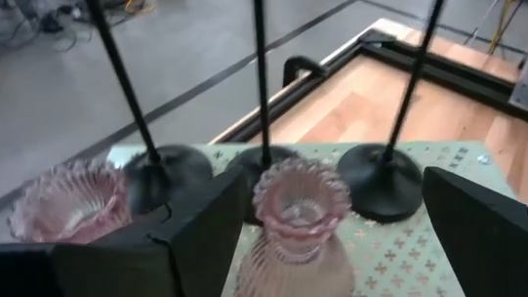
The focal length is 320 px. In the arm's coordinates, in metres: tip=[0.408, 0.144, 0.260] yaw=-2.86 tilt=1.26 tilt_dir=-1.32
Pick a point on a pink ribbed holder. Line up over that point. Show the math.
Pink ribbed holder: pixel (69, 209)
Where the gripper would land: (328, 223)
Error right in the picture: about -0.105 m
Error up in the picture: about 0.004 m
Picture right, in the arm's axes = (cos(yaw), sin(yaw)) = (cos(-2.86), sin(-2.86)) = (-0.961, -0.278)
Picture up, in the arm's axes = (-sin(yaw), cos(yaw)) = (0.278, -0.961)
Move = error right * picture right + error up * picture up = -0.105 * (-0.961, -0.278) + 0.004 * (0.278, -0.961) = (0.102, 0.025) m
New position = tip + move = (0.408, 0.144) + (0.102, 0.025) = (0.510, 0.169) m
Distance to move = sqrt(0.102^2 + 0.025^2) = 0.105 m
Lined up before moving (within 0.02 m)? 0.105 >= 0.02, so no
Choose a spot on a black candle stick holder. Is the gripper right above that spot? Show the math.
Black candle stick holder: pixel (382, 174)
Where the gripper would land: (328, 223)
Error right in the picture: about 0.048 m
Error up in the picture: about 0.080 m
Picture right, in the arm's axes = (cos(yaw), sin(yaw)) = (cos(-2.86), sin(-2.86)) = (-0.961, -0.278)
Picture up, in the arm's axes = (-sin(yaw), cos(yaw)) = (0.278, -0.961)
Move = error right * picture right + error up * picture up = 0.048 * (-0.961, -0.278) + 0.080 * (0.278, -0.961) = (-0.024, -0.090) m
New position = tip + move = (0.408, 0.144) + (-0.024, -0.090) = (0.384, 0.054) m
Distance to move = sqrt((-0.024)^2 + (-0.090)^2) = 0.093 m
Lined up (within 0.02 m)? 0.093 >= 0.02, so no
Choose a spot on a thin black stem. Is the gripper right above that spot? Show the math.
Thin black stem: pixel (424, 59)
Where the gripper would land: (328, 223)
Error right in the picture: about 0.052 m
Error up in the picture: about 0.081 m
Picture right, in the arm's axes = (cos(yaw), sin(yaw)) = (cos(-2.86), sin(-2.86)) = (-0.961, -0.278)
Picture up, in the arm's axes = (-sin(yaw), cos(yaw)) = (0.278, -0.961)
Move = error right * picture right + error up * picture up = 0.052 * (-0.961, -0.278) + 0.081 * (0.278, -0.961) = (-0.027, -0.092) m
New position = tip + move = (0.408, 0.144) + (-0.027, -0.092) = (0.381, 0.052) m
Distance to move = sqrt((-0.027)^2 + (-0.092)^2) = 0.096 m
Lined up (within 0.02 m)? 0.096 >= 0.02, so no
